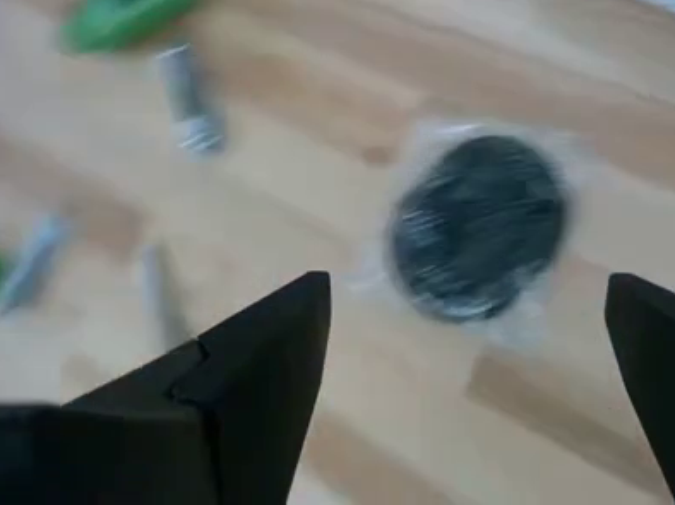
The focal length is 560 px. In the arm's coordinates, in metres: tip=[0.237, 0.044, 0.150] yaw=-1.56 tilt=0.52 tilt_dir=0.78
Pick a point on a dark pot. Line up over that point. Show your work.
Dark pot: at (478, 225)
Going straight down, the gripper lands at: (567, 242)
Offset right in the image: about -0.043 m
Offset up in the image: about 0.007 m
Image right, in the arm's axes = (cos(yaw), sin(yaw)) = (cos(-1.56), sin(-1.56)) = (0.011, -1.000)
Image up, in the arm's axes = (-sin(yaw), cos(yaw)) = (1.000, 0.011)
Move = offset right * image right + offset up * image up = -0.043 * (0.011, -1.000) + 0.007 * (1.000, 0.011) = (0.007, 0.043) m
New position = tip + move = (0.237, 0.044) + (0.007, 0.043) = (0.244, 0.087) m
Length of the move = sqrt(0.007^2 + 0.043^2) = 0.044 m
Lined up before the move (within 0.02 m)? 0.044 >= 0.02, so no
